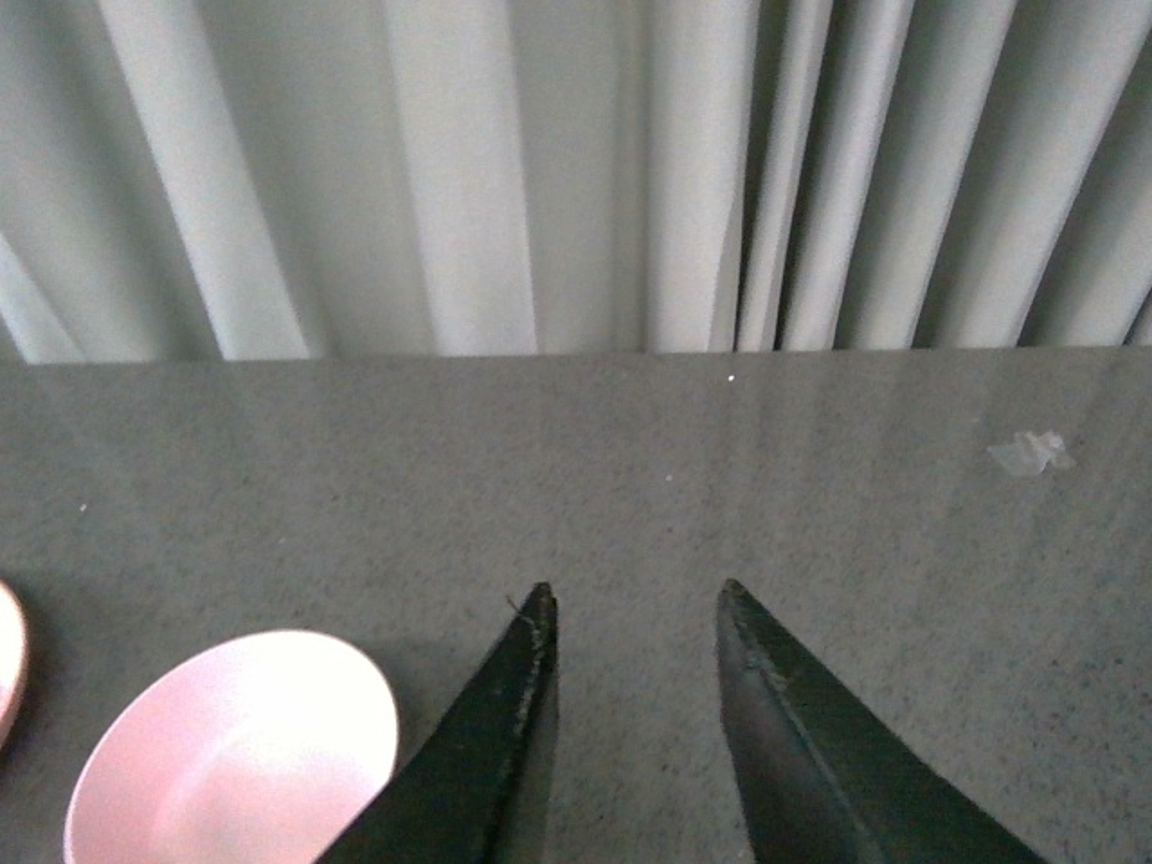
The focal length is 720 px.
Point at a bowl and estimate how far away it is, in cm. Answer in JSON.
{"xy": [258, 747], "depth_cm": 32.2}
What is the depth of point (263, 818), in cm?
29.8
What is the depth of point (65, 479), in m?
0.493
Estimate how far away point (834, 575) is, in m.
0.409
